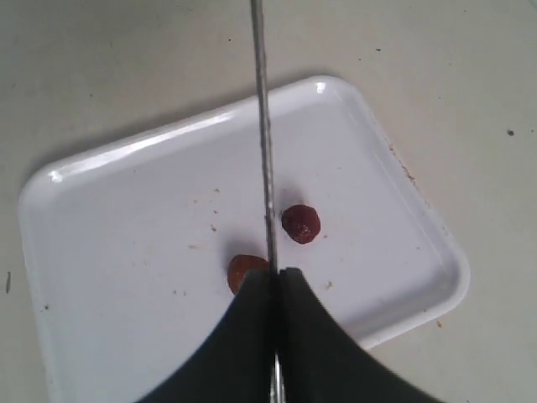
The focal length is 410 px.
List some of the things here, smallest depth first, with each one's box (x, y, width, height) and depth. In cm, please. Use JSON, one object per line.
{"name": "dark red berry", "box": [282, 205, 39, 39], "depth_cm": 26.4}
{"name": "white plastic tray", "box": [19, 76, 450, 327], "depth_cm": 28.0}

